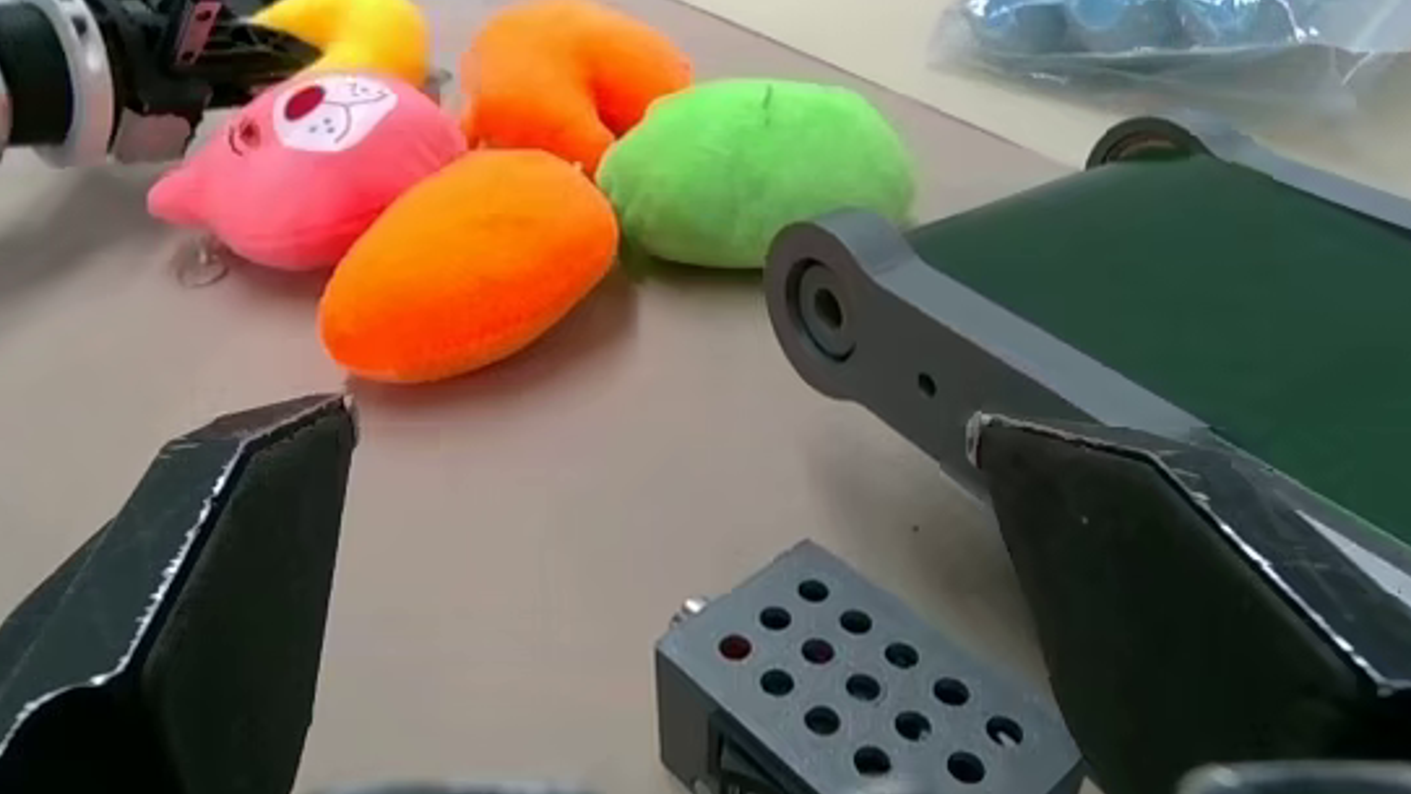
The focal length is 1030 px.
How long does the toy located at (x=498, y=243) measure from end to end? Answer: Approximately 9.0cm.
Measure the width of the toy located at (x=498, y=243) from the image. Answer: Approximately 6.0cm.
What's the straight distance from the green plush located at (x=730, y=162) over to the yellow plush located at (x=360, y=22)? Answer: Approximately 21.8cm.
Distance of the green plush located at (x=730, y=162) from the lens? Answer: Approximately 32.8cm.
